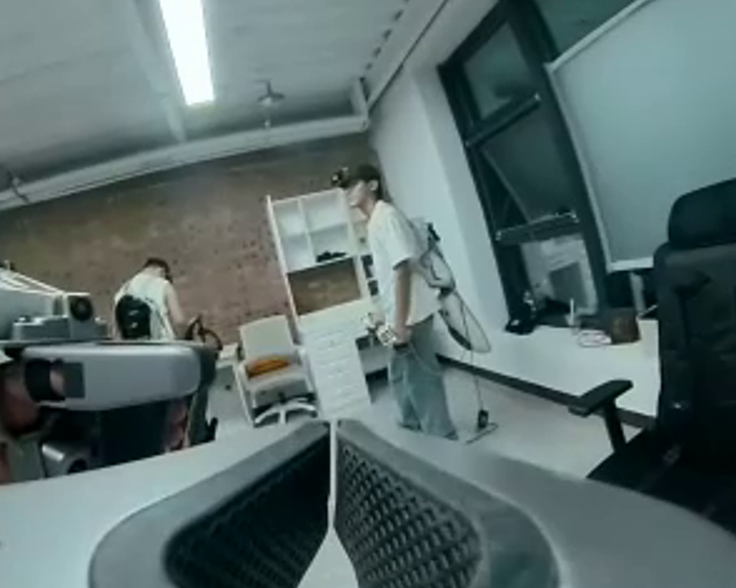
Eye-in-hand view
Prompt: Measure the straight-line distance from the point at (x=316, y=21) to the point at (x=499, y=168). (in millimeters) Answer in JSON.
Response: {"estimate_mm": 1749}

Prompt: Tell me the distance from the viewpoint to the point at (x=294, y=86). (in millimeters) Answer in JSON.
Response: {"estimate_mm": 3034}

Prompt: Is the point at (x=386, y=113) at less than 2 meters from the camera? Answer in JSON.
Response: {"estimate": false}

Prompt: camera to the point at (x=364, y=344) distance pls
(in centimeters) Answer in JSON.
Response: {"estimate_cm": 348.1}

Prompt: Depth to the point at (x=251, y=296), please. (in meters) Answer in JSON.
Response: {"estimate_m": 3.444}

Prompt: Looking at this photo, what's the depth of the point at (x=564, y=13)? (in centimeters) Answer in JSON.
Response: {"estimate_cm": 174.9}

